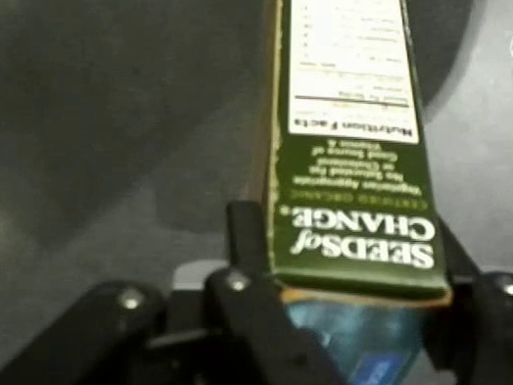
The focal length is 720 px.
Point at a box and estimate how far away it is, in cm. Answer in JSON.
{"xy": [355, 256], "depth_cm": 14.0}
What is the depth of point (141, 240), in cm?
40.5
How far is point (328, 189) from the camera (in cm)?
15.1
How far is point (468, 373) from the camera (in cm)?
13.3
